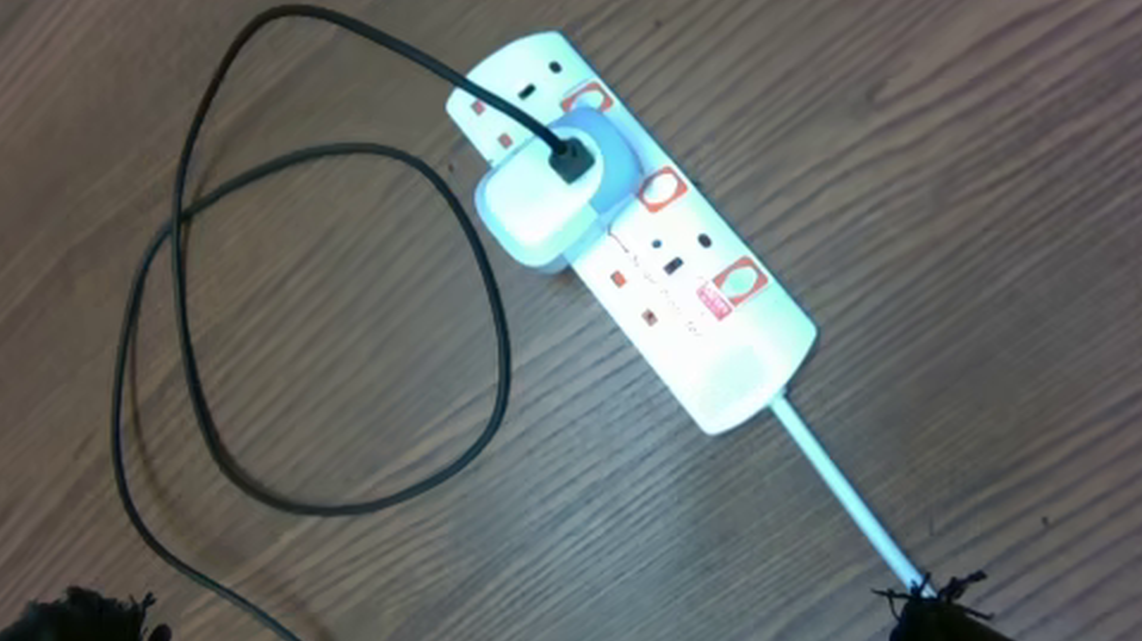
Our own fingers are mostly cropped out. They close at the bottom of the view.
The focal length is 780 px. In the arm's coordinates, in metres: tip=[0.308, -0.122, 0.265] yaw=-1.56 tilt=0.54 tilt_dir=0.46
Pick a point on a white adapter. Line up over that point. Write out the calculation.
White adapter: pixel (628, 225)
Spot straight below the gripper: (670, 456)
Offset right in the image ≈ -0.017 m
Offset up in the image ≈ 0.104 m
Image right, in the arm's axes = (cos(yaw), sin(yaw)) = (cos(-1.56), sin(-1.56)) = (0.011, -1.000)
Image up, in the arm's axes = (-sin(yaw), cos(yaw)) = (1.000, 0.011)
Move = offset right · image right + offset up · image up = -0.017 · (0.011, -1.000) + 0.104 · (1.000, 0.011) = (0.104, 0.018) m
New position = tip + move = (0.308, -0.122) + (0.104, 0.018) = (0.412, -0.104) m
Length of the move = √(0.104² + 0.018²) = 0.106 m
Lined up already (within 0.02 m)? 0.106 ≥ 0.02, so no
